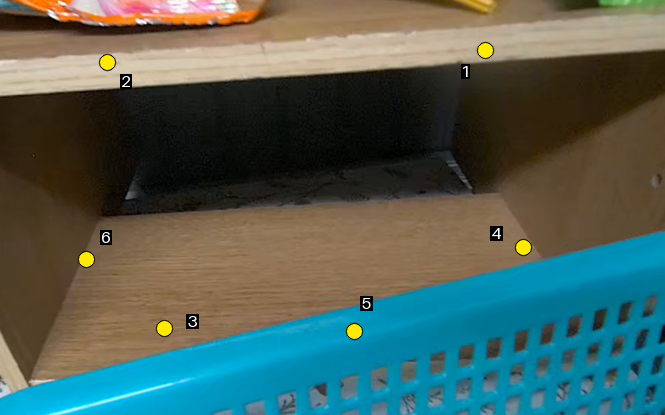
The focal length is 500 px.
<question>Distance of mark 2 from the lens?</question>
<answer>16.2 cm</answer>
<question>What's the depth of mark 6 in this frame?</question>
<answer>31.3 cm</answer>
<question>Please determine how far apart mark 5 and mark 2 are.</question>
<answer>11.5 cm</answer>
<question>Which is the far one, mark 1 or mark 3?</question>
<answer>mark 3</answer>
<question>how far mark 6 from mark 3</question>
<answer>8.9 cm</answer>
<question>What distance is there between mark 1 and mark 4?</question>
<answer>18.7 cm</answer>
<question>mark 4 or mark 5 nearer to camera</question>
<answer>mark 5</answer>
